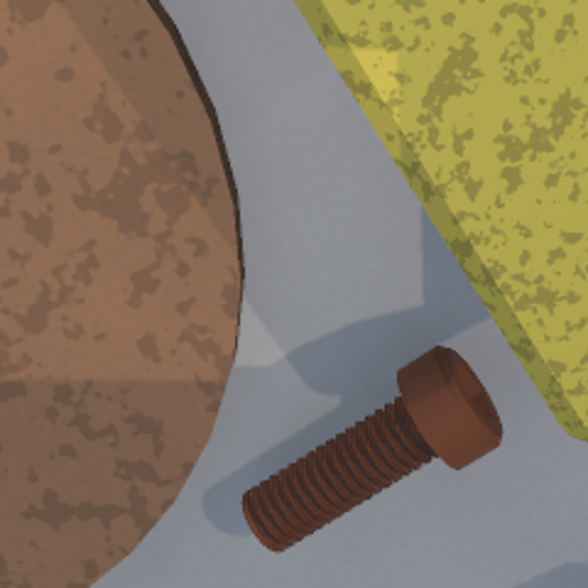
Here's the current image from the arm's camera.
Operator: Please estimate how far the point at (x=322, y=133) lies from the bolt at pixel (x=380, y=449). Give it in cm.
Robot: Just about 3.3 cm.
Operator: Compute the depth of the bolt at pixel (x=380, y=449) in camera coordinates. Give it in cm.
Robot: The bolt at pixel (x=380, y=449) sits about 13.9 cm away.
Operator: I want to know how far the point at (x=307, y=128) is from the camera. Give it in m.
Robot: Approximately 0.136 m.
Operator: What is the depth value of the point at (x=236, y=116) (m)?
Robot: Roughly 0.136 m from the viewpoint.
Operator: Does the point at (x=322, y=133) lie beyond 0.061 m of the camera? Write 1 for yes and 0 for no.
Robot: 1
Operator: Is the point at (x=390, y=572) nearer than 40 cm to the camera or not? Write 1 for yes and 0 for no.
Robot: 1
